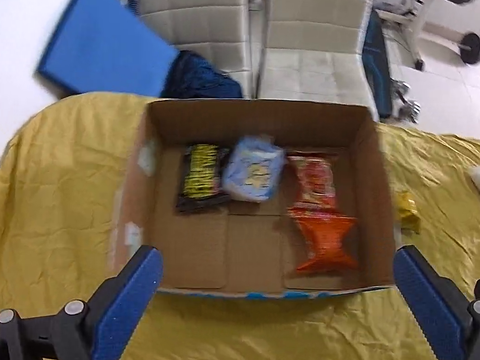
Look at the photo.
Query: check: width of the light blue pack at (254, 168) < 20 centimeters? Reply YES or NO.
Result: YES
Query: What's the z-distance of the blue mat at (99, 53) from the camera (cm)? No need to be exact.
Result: roughly 56 centimeters
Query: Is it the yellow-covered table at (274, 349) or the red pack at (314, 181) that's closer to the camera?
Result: the yellow-covered table
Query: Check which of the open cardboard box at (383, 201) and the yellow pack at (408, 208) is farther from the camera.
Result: the yellow pack
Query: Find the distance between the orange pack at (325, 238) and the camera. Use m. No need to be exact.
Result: roughly 0.35 meters
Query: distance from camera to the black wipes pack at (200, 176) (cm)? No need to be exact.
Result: roughly 40 centimeters
